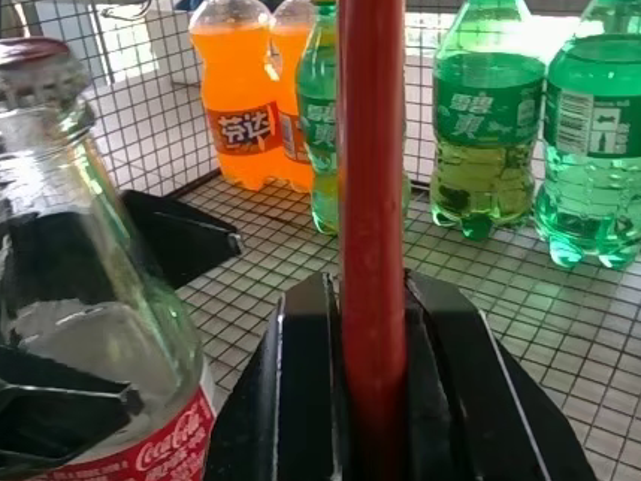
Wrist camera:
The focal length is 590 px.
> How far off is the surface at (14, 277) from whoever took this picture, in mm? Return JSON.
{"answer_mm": 117}
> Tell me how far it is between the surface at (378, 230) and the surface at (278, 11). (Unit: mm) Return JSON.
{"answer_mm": 354}
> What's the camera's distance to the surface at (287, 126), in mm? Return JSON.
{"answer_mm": 400}
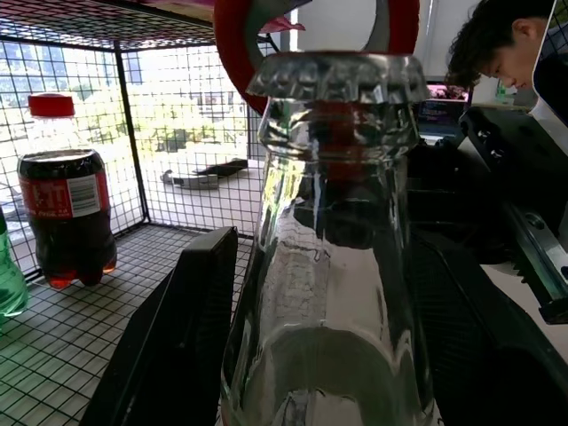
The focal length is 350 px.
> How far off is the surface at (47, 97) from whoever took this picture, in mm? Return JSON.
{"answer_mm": 258}
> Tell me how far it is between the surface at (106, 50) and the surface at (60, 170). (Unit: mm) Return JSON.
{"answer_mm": 179}
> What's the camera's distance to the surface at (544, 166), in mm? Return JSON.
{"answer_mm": 115}
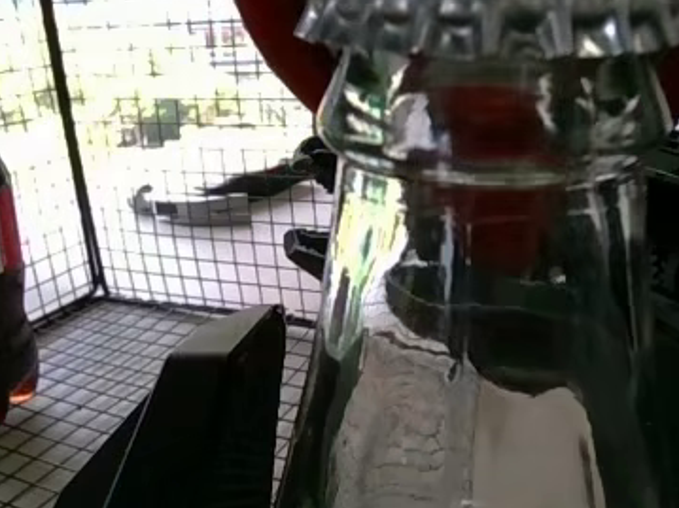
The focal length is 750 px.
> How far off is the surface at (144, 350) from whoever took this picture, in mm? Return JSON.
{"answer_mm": 383}
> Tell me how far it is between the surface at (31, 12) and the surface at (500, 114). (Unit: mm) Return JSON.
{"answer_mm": 410}
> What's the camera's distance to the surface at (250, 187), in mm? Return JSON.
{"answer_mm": 634}
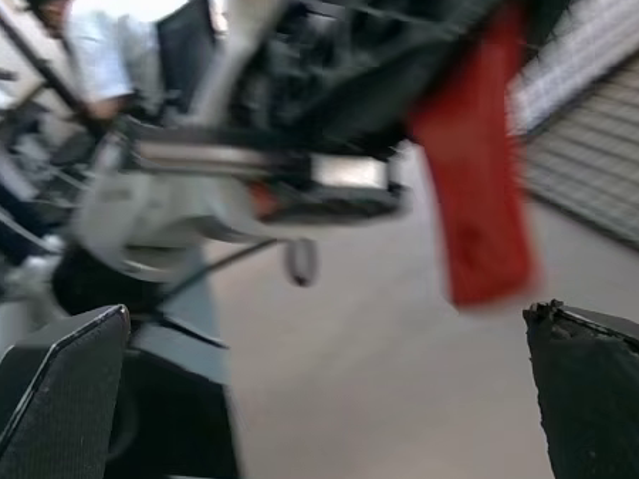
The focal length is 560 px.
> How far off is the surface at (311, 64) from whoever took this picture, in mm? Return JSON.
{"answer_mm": 136}
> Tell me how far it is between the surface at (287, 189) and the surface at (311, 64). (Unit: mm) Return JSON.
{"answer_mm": 31}
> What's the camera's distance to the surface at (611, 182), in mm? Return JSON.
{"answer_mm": 294}
